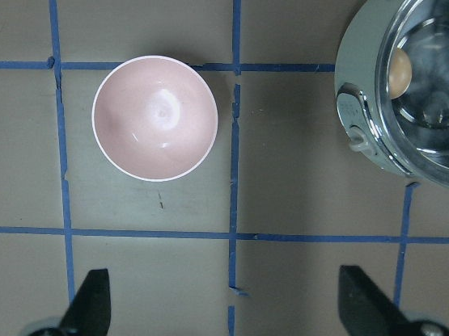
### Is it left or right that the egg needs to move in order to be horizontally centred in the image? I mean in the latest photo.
left

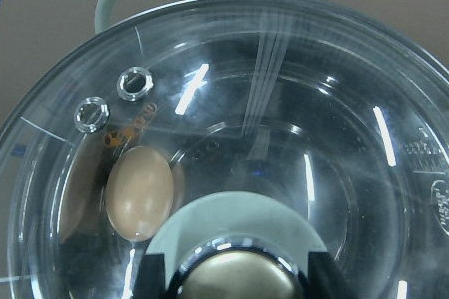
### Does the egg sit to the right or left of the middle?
left

